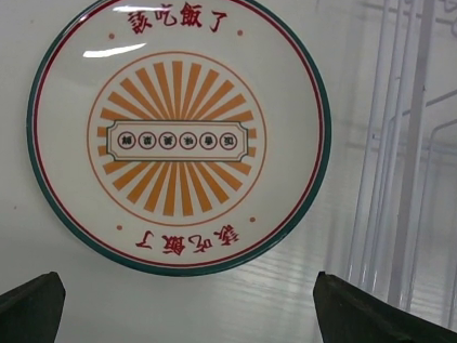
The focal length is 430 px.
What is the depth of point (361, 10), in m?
0.317
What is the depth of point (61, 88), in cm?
28.3
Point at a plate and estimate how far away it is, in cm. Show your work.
Position in the image: (181, 124)
Endpoints: (27, 128), (329, 128)
Size in the image = 329 - 27 = 302 px
True size ≈ 19.9 cm
Distance = focal length * true size / size in the image = 430 * 19.9 / 302 = 28.3 cm
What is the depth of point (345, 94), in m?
0.310
